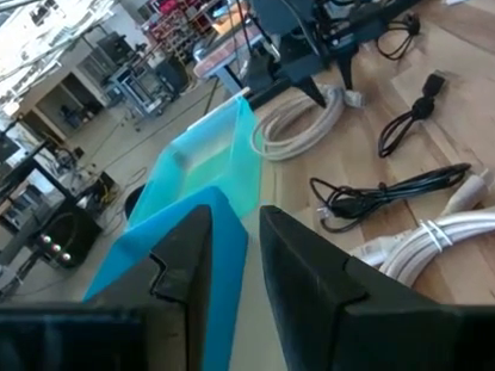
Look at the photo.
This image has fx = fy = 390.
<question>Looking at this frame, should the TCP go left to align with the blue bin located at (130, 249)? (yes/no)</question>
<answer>Yes</answer>
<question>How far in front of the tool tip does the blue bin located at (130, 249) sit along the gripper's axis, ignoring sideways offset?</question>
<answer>35.4 centimeters</answer>
